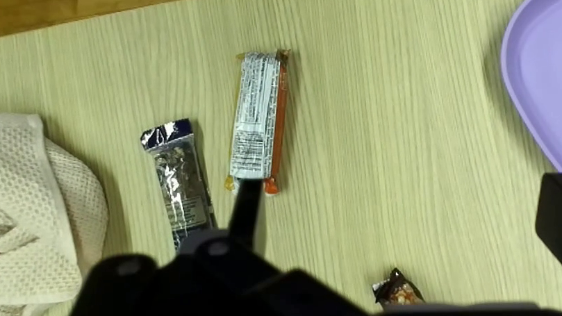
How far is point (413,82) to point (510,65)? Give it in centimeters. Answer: approx. 7.5 cm
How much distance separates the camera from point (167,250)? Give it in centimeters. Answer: approx. 45.9 cm
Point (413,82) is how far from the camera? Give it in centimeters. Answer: approx. 41.5 cm
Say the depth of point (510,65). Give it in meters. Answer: approx. 0.386 m
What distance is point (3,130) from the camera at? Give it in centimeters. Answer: approx. 44.4 cm
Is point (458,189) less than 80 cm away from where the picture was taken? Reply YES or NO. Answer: YES
